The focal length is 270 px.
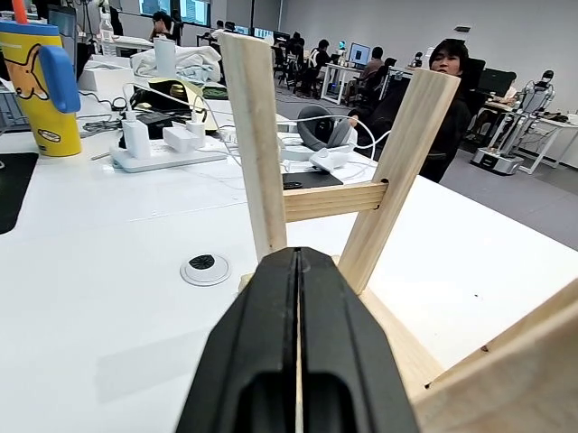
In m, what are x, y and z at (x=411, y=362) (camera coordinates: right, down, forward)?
(0.108, 0.117, 0.255)

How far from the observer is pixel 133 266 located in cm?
31.8

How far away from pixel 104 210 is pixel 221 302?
0.250 meters

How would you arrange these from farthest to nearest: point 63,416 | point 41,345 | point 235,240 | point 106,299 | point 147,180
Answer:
point 147,180 → point 235,240 → point 106,299 → point 41,345 → point 63,416

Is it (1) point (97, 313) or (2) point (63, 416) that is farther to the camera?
(1) point (97, 313)

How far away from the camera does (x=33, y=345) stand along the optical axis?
22.8 cm

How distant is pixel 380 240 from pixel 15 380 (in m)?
0.317

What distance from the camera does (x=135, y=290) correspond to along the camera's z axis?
0.291 meters

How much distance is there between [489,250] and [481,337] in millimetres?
221

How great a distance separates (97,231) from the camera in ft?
1.177

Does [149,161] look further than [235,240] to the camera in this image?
Yes

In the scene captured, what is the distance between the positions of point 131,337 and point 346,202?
0.734 feet

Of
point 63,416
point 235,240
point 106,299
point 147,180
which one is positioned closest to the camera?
point 63,416

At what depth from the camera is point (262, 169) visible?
144 mm

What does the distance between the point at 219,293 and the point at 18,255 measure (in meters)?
0.231

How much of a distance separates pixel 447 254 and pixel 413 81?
1.037 ft

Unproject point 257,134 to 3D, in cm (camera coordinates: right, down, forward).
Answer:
(-1.8, -5.1, 13.6)

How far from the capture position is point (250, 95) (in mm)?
127

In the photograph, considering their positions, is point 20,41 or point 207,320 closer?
point 207,320

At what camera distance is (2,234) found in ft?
1.074

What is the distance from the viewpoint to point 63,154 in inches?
20.38

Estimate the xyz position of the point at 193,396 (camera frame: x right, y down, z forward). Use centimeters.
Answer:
(-1.9, 3.0, 5.2)

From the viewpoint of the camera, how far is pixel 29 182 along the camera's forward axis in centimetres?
42.7
